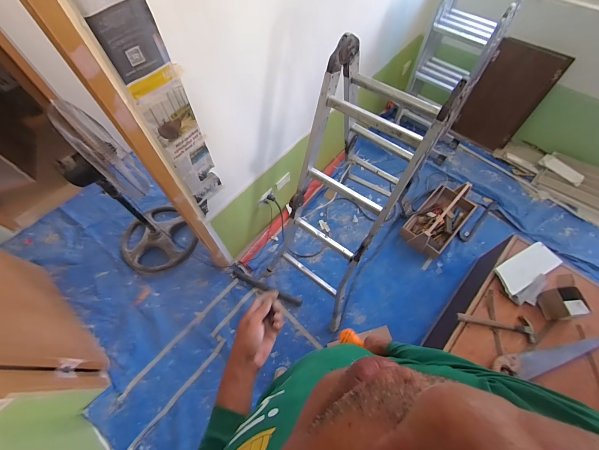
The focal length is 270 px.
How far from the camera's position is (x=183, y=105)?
0.84m

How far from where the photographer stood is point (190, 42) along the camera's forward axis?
860 millimetres

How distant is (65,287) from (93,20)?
5.326 ft

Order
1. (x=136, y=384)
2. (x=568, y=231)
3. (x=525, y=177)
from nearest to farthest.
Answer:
(x=136, y=384) → (x=568, y=231) → (x=525, y=177)

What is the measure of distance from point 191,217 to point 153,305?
76.8 cm

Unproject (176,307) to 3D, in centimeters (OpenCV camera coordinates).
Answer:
(-73.8, 49.8, 164.8)

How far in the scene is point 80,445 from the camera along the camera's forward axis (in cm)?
123.2

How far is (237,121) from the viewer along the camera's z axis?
1108 millimetres

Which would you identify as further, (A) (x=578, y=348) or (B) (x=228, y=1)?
(A) (x=578, y=348)

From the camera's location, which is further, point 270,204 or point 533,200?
point 533,200

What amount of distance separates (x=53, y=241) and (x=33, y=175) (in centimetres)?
61.4

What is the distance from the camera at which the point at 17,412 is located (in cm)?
108.4

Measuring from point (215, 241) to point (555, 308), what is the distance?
1524mm

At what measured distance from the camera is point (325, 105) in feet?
2.91

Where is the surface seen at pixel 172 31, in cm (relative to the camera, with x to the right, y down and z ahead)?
(-37.7, -57.2, 81.1)

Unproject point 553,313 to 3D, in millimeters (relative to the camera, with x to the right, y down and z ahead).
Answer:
(1058, 369, 1140)

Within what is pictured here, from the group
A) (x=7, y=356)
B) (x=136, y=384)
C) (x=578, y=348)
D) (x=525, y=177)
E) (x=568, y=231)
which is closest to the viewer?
(x=7, y=356)

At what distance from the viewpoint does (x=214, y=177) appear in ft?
3.67

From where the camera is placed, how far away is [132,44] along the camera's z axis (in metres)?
0.64

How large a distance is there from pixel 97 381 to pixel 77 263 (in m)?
0.72

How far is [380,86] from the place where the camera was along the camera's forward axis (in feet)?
2.94

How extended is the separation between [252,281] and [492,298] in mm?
1193

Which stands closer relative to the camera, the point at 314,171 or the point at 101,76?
the point at 101,76
